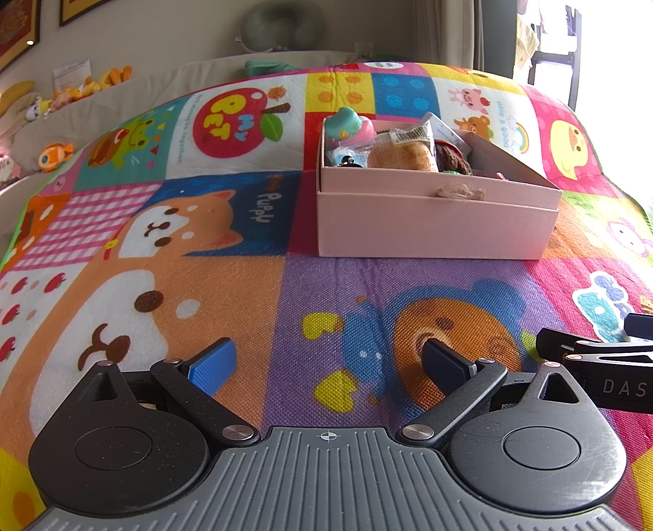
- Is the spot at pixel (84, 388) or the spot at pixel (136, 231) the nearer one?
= spot at pixel (84, 388)
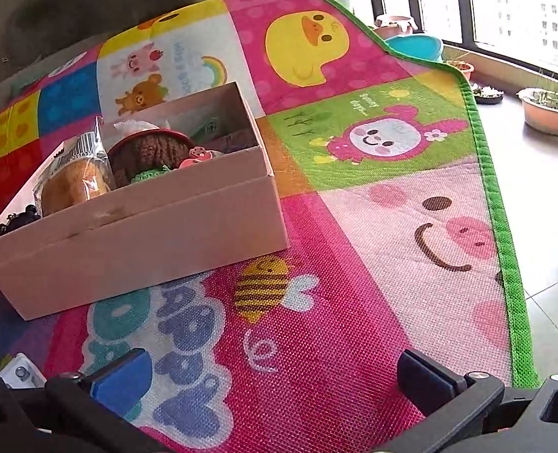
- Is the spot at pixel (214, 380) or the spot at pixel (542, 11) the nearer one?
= spot at pixel (214, 380)
